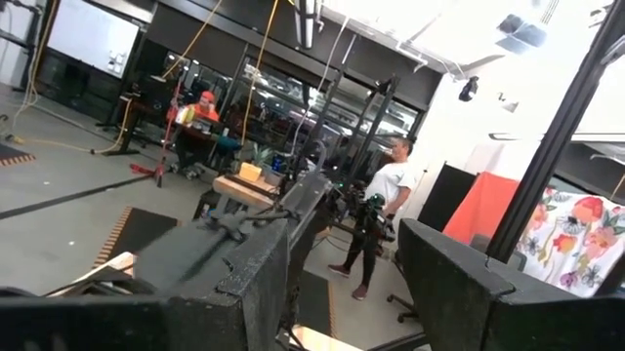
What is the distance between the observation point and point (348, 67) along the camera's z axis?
4.955 meters

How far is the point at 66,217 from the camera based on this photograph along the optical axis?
2295mm

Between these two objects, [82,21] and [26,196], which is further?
[82,21]

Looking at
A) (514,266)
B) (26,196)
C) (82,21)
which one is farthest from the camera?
(82,21)

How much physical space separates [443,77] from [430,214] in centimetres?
217.0

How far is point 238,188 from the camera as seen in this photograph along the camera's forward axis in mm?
2052

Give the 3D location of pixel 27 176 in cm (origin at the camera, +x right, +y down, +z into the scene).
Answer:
(-240.5, -1.2, 260.6)

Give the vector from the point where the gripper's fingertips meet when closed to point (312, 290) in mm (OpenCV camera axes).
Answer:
(-46, 1041, 2880)

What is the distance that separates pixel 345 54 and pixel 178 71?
2.526m

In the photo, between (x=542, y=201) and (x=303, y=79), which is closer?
(x=542, y=201)

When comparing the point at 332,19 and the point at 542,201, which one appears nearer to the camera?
the point at 542,201

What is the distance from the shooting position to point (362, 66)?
16.304 ft

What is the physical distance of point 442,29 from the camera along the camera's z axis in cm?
383.9

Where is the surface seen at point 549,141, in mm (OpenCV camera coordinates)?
(480, -75, 642)

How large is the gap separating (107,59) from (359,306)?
475.4 cm

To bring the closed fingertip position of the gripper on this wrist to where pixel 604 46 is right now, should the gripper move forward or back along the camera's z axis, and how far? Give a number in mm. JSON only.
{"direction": "forward", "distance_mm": 498}

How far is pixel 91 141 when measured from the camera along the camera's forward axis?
4.128 m

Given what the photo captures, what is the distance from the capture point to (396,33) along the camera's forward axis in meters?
4.428

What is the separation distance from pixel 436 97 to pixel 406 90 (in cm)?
46.8

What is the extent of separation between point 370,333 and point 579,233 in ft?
6.215

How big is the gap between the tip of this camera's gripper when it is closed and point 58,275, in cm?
225.0

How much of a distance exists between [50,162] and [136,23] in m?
2.545

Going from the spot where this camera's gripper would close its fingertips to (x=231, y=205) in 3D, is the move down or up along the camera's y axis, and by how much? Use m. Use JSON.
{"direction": "down", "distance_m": 0.160}

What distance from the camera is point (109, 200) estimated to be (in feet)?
9.338

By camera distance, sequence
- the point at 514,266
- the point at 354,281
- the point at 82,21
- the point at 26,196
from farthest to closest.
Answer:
the point at 82,21, the point at 354,281, the point at 514,266, the point at 26,196

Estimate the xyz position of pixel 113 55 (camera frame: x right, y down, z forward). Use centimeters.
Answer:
(-291.4, -178.2, 450.4)

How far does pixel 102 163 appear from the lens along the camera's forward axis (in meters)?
3.608
